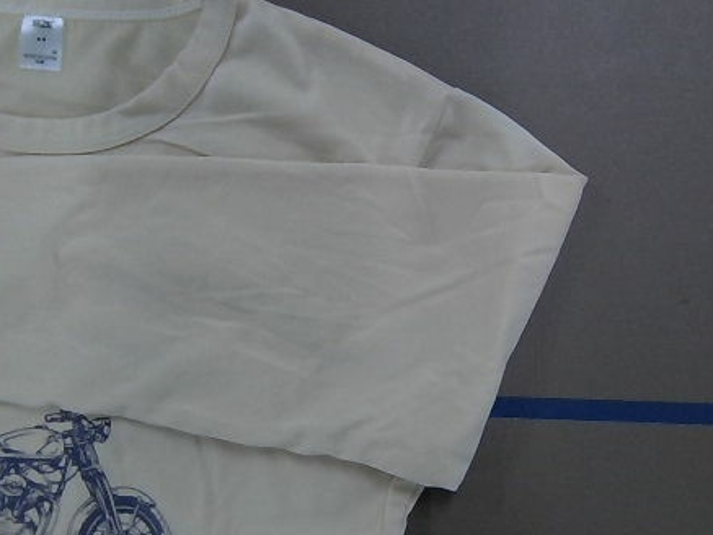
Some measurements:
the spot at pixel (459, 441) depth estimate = 33.2 centimeters
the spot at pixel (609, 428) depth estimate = 34.1 centimeters
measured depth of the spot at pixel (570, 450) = 34.2 centimeters
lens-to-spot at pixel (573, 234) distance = 35.0 centimeters
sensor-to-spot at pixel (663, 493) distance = 33.6 centimeters
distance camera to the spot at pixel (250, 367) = 35.5 centimeters
